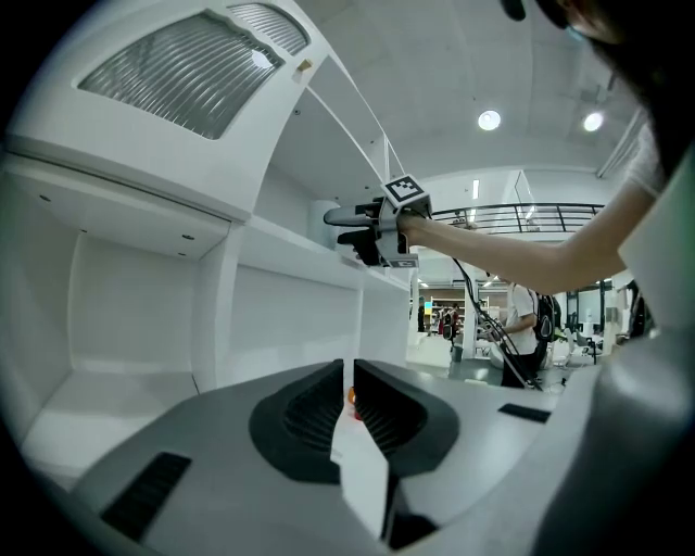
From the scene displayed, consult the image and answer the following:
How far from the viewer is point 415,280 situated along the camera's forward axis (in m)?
2.041

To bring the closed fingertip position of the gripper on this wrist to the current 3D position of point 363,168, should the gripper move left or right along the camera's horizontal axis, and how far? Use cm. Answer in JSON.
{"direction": "right", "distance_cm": 3.6}

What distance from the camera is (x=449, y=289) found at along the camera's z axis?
195.15 inches

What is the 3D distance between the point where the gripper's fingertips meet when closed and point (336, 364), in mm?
19

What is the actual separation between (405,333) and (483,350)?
13.469ft

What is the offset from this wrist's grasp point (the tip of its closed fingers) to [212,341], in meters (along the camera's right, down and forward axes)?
(-0.140, 0.008, 0.017)

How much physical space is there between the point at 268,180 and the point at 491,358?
4345mm

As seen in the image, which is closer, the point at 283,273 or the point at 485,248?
the point at 485,248

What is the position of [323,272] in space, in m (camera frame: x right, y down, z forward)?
(-0.061, -0.016, 0.392)

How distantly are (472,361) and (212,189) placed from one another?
13.813 feet

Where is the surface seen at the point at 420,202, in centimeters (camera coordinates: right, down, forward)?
(12.7, -13.4, 25.9)

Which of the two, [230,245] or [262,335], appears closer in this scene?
[230,245]

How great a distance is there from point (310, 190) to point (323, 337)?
54.0cm

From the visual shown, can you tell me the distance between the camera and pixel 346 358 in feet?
2.350

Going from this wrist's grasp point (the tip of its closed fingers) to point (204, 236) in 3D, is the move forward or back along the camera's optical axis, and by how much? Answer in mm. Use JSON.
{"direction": "forward", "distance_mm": 26}

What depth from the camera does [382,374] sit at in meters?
0.085

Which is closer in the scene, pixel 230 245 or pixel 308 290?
pixel 230 245

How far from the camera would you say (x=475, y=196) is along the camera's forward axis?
4.401 meters

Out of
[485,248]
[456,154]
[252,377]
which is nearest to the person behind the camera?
[485,248]

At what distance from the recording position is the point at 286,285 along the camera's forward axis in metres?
0.464

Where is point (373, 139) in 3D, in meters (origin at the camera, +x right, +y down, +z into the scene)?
(0.107, -0.602, 0.580)

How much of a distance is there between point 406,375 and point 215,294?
6.80 inches

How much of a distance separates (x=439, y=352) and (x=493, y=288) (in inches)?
185.77

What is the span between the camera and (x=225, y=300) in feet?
0.438

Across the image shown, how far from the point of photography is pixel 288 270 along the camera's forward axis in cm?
40.0

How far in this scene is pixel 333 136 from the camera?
0.324 meters

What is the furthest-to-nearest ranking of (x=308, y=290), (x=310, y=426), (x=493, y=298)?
(x=493, y=298) → (x=308, y=290) → (x=310, y=426)
